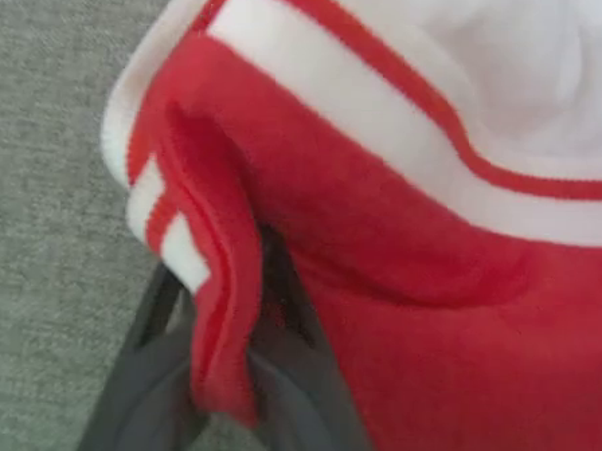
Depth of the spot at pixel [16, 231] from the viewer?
11.0 cm
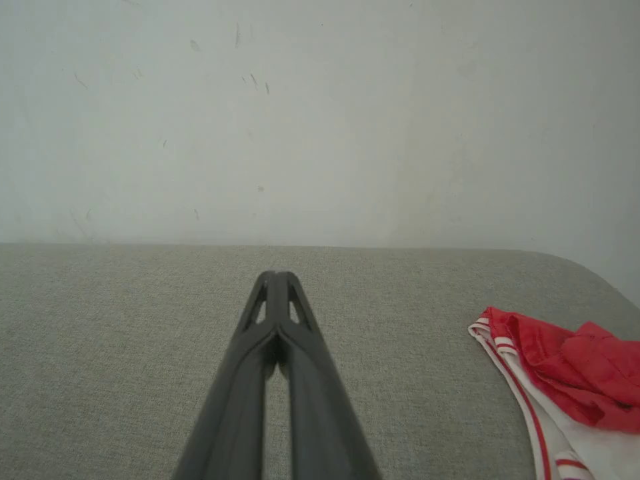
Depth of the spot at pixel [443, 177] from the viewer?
53.2 cm
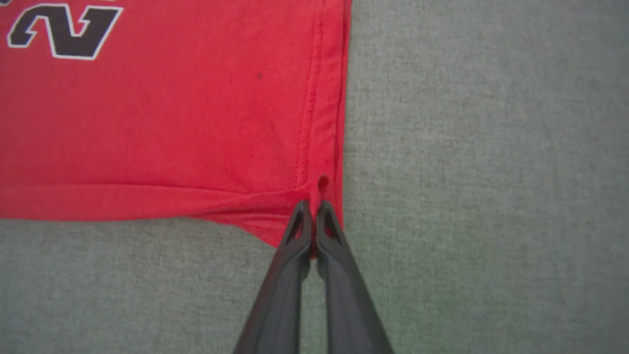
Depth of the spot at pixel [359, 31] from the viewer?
14.8 cm
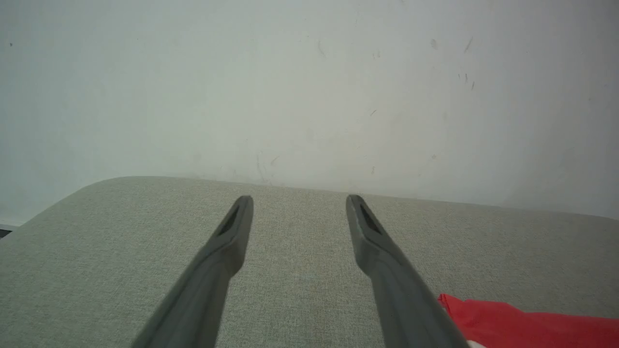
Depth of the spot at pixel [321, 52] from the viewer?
43.7 cm
